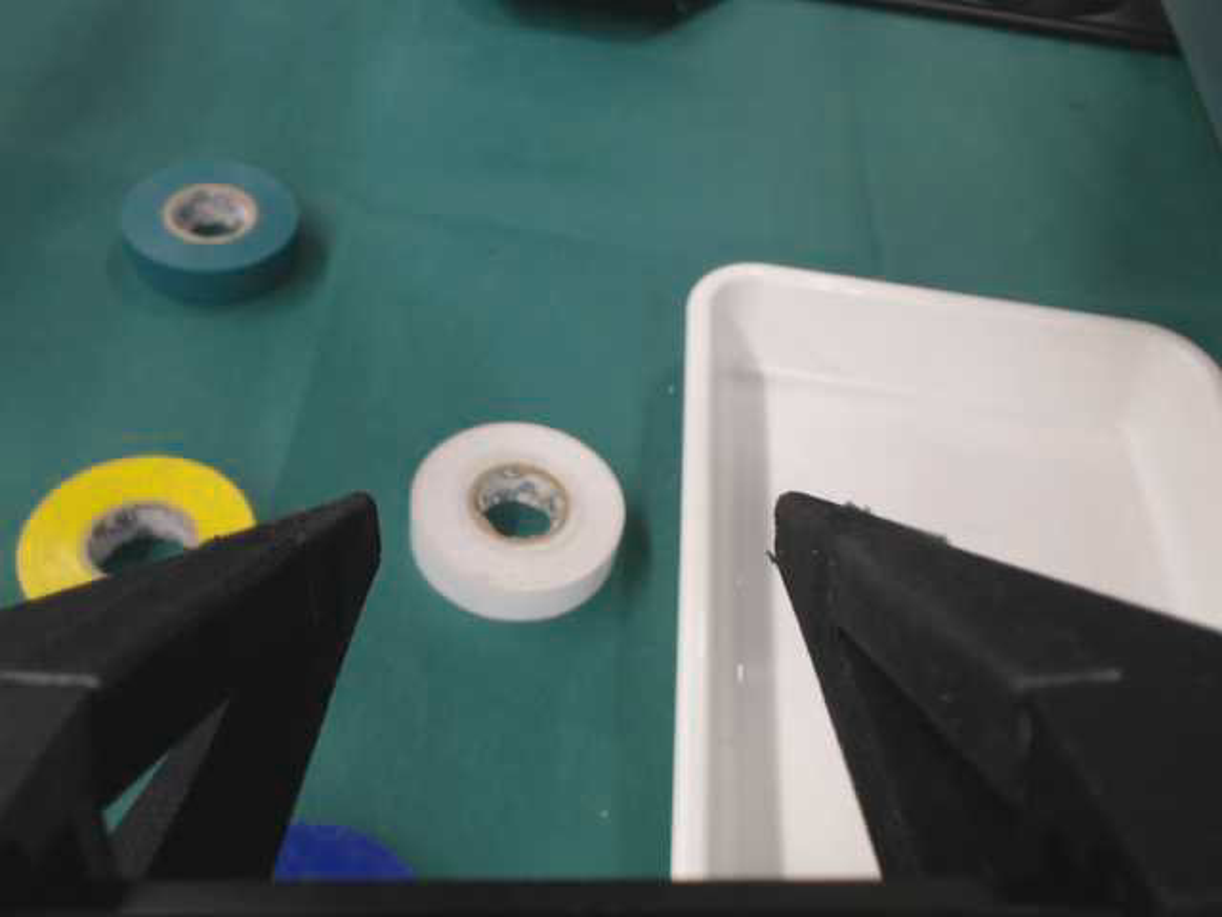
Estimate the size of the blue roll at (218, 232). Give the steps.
True size ≈ 6.8 cm
Opposite edges: (123, 232), (296, 232)
Size in the image = 296 - 123 = 173 px
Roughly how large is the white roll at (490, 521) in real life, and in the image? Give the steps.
True size ≈ 7.4 cm
Opposite edges: (411, 521), (623, 521)
Size in the image = 623 - 411 = 212 px
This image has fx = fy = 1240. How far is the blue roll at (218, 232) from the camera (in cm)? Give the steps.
Distance from the camera = focal length · true size / size in the image = 1240 · 6.8 / 173 = 48.7 cm
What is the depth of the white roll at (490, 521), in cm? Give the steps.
Distance from the camera = focal length · true size / size in the image = 1240 · 7.4 / 212 = 43.3 cm
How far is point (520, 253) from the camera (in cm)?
55.3
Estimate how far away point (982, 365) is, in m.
0.526
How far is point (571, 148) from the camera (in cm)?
61.0
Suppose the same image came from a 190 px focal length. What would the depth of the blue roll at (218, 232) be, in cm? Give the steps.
Distance from the camera = focal length · true size / size in the image = 190 · 6.8 / 173 = 7.5 cm
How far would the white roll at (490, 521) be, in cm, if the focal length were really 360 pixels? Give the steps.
Distance from the camera = focal length · true size / size in the image = 360 · 7.4 / 212 = 12.6 cm
